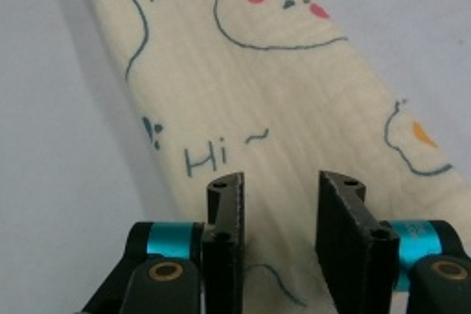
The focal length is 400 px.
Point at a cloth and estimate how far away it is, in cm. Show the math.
Position in the image: (265, 103)
Edges: (163, 169), (372, 72)
Size in pixels = √((372 - 163)² + (169 - 72)²) = 230 px
Actual size ≈ 7.1 cm
Depth = focal length × actual size / size in pixels = 400 × 7.1 / 230 = 12.3 cm
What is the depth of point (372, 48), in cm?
14.9
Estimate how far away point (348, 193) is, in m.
0.09
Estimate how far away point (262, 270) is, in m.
0.10
